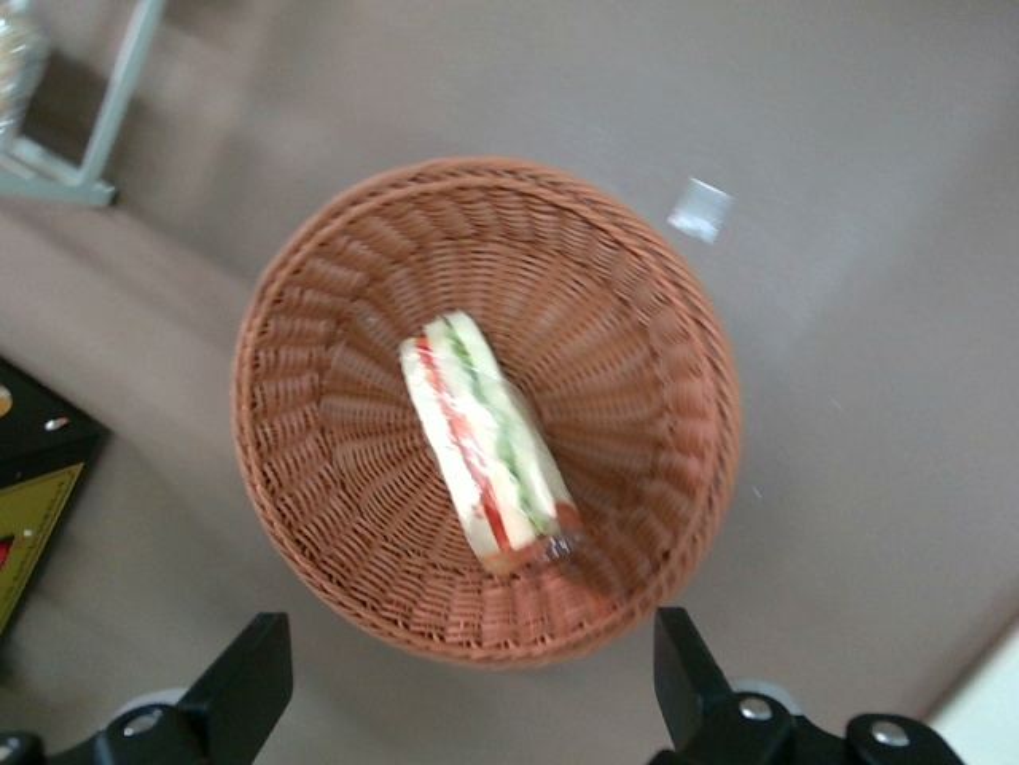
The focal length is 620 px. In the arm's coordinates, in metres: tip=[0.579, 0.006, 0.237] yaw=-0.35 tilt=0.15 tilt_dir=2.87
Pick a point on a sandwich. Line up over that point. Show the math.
Sandwich: pixel (480, 451)
Spot straight below the gripper: (533, 443)
Error right in the picture ≈ -0.026 m
Error up in the picture ≈ -0.003 m
Picture right, in the arm's axes = (cos(yaw), sin(yaw)) = (cos(-0.35), sin(-0.35)) = (0.939, -0.343)
Picture up, in the arm's axes = (-sin(yaw), cos(yaw)) = (0.343, 0.939)
Move = error right × picture right + error up × picture up = -0.026 × (0.939, -0.343) + (-0.003) × (0.343, 0.939) = (-0.025, 0.006) m
Goal = tip + move = (0.579, 0.006) + (-0.025, 0.006) = (0.554, 0.012) m
Distance to move = √((-0.025)² + 0.006²) = 0.026 m
Lined up before moving (within 0.02 m)? 0.026 ≥ 0.02, so no
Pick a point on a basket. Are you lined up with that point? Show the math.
Basket: pixel (304, 510)
Spot straight below the gripper: (533, 443)
Error right in the picture ≈ -0.154 m
Error up in the picture ≈ -0.063 m
Picture right, in the arm's axes = (cos(yaw), sin(yaw)) = (cos(-0.35), sin(-0.35)) = (0.939, -0.343)
Picture up, in the arm's axes = (-sin(yaw), cos(yaw)) = (0.343, 0.939)
Move = error right × picture right + error up × picture up = -0.154 × (0.939, -0.343) + (-0.063) × (0.343, 0.939) = (-0.166, -0.006) m
Goal = tip + move = (0.579, 0.006) + (-0.166, -0.006) = (0.413, 0.000) m
Distance to move = √((-0.166)² + (-0.006)²) = 0.166 m
Lined up (within 0.02 m)? 0.166 ≥ 0.02, so no
